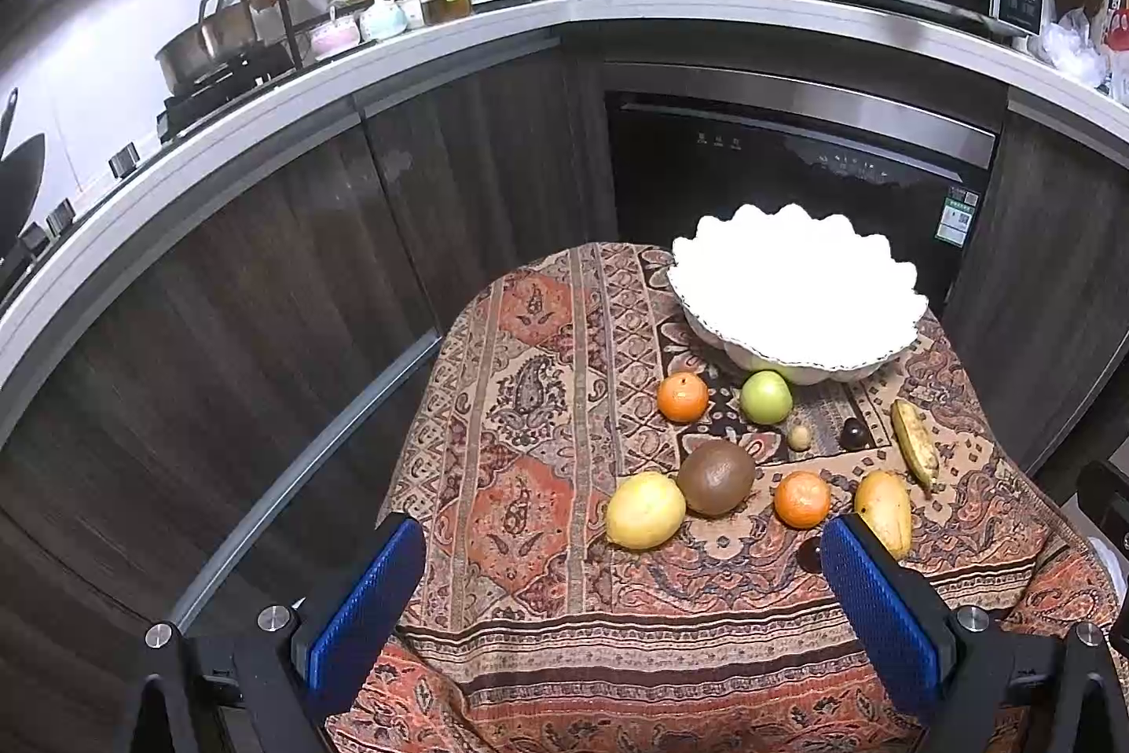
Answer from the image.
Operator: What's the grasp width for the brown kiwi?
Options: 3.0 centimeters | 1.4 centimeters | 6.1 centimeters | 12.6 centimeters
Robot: 6.1 centimeters
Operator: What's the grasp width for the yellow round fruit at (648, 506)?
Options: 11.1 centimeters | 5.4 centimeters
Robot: 5.4 centimeters
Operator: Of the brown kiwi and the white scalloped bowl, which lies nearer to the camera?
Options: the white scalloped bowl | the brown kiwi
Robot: the brown kiwi
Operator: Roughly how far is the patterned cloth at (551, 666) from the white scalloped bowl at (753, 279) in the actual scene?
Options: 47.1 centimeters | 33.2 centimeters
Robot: 47.1 centimeters
